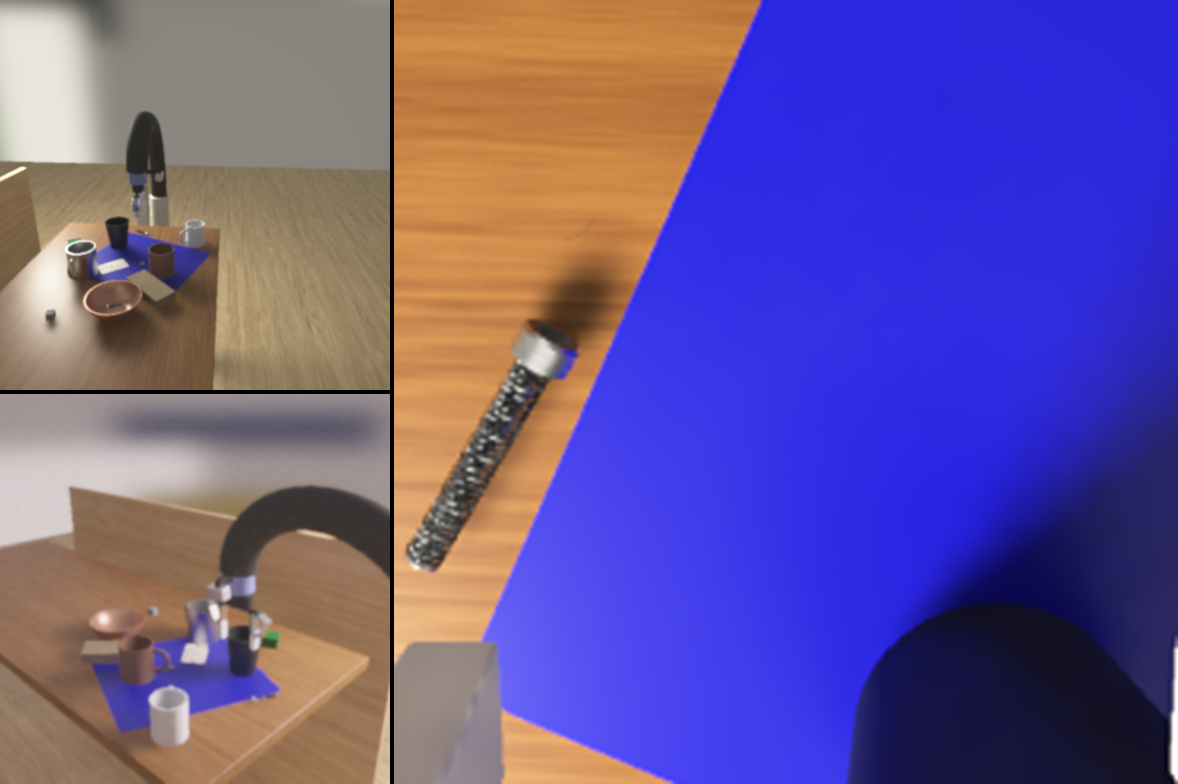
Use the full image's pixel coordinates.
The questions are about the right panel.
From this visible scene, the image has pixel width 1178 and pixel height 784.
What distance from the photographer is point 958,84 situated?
0.727ft

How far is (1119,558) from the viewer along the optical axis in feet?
0.816

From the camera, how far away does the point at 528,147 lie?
0.225m

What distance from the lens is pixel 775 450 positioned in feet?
0.793

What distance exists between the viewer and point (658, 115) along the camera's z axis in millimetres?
223

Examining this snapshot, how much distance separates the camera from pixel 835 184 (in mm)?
227

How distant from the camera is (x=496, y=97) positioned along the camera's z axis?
0.728 ft
